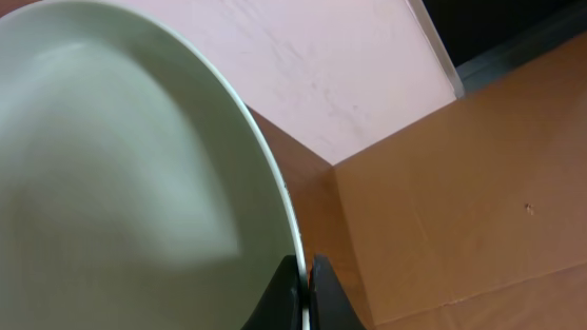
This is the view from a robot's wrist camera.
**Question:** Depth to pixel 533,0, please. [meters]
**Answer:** 0.669 meters

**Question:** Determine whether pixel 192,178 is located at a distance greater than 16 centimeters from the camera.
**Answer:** no

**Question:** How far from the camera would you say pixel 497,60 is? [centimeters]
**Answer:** 75.7 centimeters

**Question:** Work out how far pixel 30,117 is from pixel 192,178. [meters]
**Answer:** 0.070 meters

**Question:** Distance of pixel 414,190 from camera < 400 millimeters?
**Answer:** no

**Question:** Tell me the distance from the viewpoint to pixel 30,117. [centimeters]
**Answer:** 13.0 centimeters

